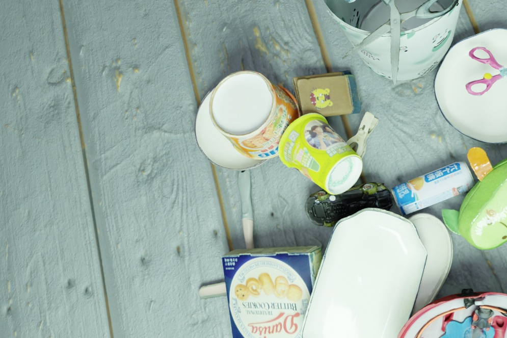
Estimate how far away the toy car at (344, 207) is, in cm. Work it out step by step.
Edge pixels: (307, 214), (390, 190)
Real size ≈ 15.4 cm
Size in the image = √((390 - 307)² + (214 - 190)²) = 86 px
Focal length ≈ 470 px
Distance from the camera = focal length · real size / size in the image = 470 · 15.4 / 86 = 84.2 cm
